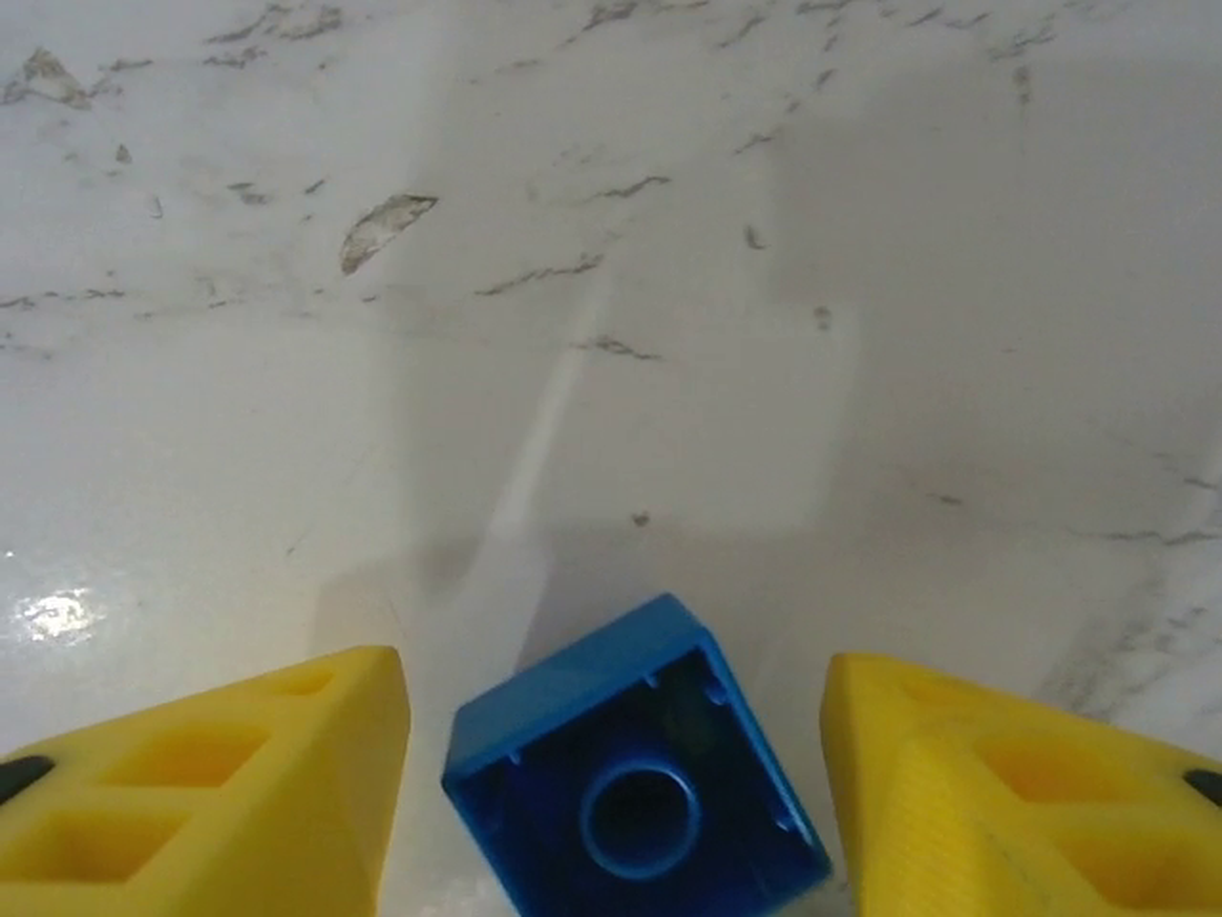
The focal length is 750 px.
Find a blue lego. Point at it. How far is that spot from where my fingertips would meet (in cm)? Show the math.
Where the fingertips would meet: pixel (615, 688), depth ≈ 9.5 cm
Blue lego: pixel (613, 778), depth ≈ 7.9 cm
Forward = object depth − fingertip depth = 7.9 − 9.5 = -1.6 cm
Right of the fingertips ≈ 0.0 cm
Down from the fingertips ≈ 0.5 cm
Distance = √(forward² + right² + down²) = √((-1.6)² + 0.0² + 0.5²) = 1.7 cm
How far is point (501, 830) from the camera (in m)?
0.077
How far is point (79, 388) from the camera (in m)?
0.091
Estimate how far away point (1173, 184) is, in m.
0.109
